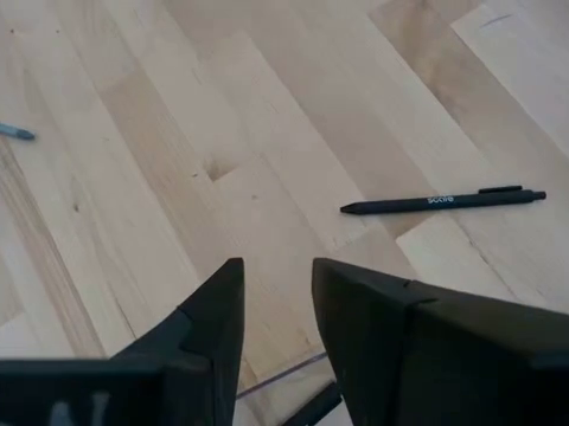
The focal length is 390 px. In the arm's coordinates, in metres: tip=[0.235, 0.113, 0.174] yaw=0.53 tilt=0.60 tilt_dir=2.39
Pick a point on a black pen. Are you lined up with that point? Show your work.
Black pen: at (503, 195)
Going straight down, the gripper lands at: (313, 289)
Gap right in the picture ≈ 0.138 m
Gap up in the picture ≈ 0.066 m
Picture right, in the arm's axes = (cos(yaw), sin(yaw)) = (cos(0.53), sin(0.53)) = (0.863, 0.506)
Picture up, in the arm's axes = (-sin(yaw), cos(yaw)) = (-0.506, 0.863)
Move = gap right × picture right + gap up × picture up = 0.138 × (0.863, 0.506) + 0.066 × (-0.506, 0.863) = (0.086, 0.127) m
New position = tip + move = (0.235, 0.113) + (0.086, 0.127) = (0.321, 0.240) m
Length of the move = √(0.086² + 0.127²) = 0.153 m
Lined up (within 0.02 m)? 0.153 ≥ 0.02, so no
